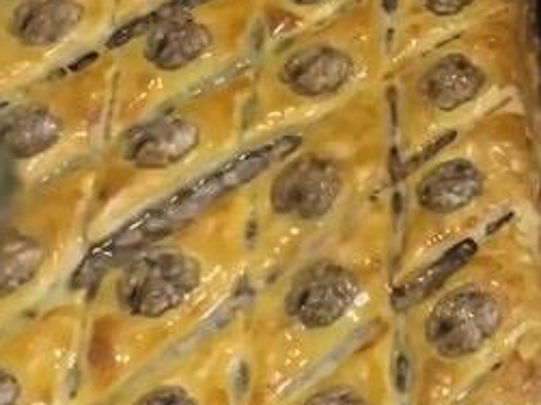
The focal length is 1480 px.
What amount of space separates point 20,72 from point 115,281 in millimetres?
159

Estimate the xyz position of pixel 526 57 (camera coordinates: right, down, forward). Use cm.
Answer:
(16, -9, 89)

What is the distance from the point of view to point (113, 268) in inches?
33.1

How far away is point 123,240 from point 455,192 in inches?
7.4

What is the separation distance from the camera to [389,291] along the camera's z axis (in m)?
0.81

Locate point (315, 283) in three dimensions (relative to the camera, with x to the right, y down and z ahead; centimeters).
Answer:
(2, 4, 81)

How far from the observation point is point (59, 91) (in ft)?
2.96

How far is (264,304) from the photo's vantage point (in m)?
0.82

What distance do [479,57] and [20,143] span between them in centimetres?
27

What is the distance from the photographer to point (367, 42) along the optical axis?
2.95ft

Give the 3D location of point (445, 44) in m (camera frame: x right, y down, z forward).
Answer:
(0.11, -0.10, 0.89)

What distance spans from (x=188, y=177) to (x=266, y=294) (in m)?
0.09

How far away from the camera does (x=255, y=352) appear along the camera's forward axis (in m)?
0.80

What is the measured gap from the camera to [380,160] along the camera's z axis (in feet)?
2.80

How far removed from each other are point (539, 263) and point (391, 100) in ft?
0.46

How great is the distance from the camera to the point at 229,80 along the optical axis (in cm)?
90

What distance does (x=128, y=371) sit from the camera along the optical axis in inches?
31.7
